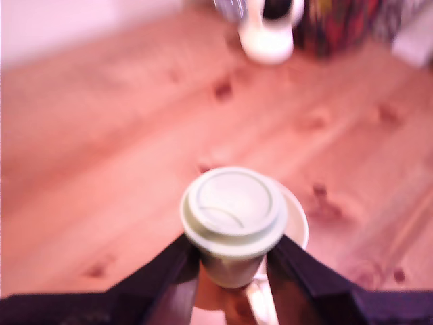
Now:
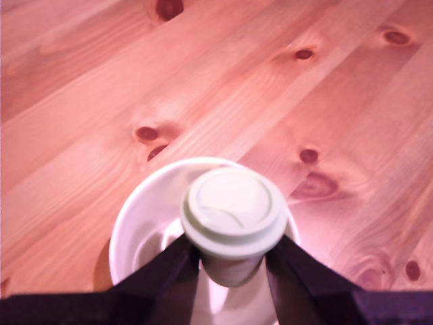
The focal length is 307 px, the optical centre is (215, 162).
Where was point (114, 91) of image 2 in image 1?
[187, 143]
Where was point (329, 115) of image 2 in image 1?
[335, 164]
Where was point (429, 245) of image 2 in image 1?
[414, 259]
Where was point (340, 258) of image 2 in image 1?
[342, 263]
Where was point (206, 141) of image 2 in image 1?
hidden
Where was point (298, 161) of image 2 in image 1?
[312, 194]
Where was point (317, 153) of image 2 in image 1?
[326, 189]
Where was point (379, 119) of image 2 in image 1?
[374, 169]
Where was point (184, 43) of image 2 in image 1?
[233, 115]
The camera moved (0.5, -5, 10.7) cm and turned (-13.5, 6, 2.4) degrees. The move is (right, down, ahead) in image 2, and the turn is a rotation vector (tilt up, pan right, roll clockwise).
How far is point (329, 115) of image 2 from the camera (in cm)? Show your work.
In image 1: (335, 164)
Lens distortion: small
Without the rotation = (335, 164) rotated by (13.5, -6, -2.4) degrees = (300, 87)
Disparity in x = 300 - 329 = -29 px
Pixels from centre = 300 - 215 = 85 px
Depth = (focal length * move right - pixels from centre * move ahead) / disparity = (307 * 0.5 - 85 * 10.7) / (-29) = (153.5 - 909.5) / (-29) = -756 / (-29) = 26.1 cm
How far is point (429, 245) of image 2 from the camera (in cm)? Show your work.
In image 1: (414, 259)
Lens distortion: small
Without the rotation = (414, 259) rotated by (13.5, -6, -2.4) degrees = (366, 174)
Disparity in y = 174 - 245 = -71 px
Pixels from centre = 174 - 162 = 12 px
Depth = (focal length * move down - pixels from centre * move ahead) / disparity = (307 * (-5) - 12 * 10.7) / (-71) = (-1535 - 128.4) / (-71) = -1663.4 / (-71) = 23.4 cm
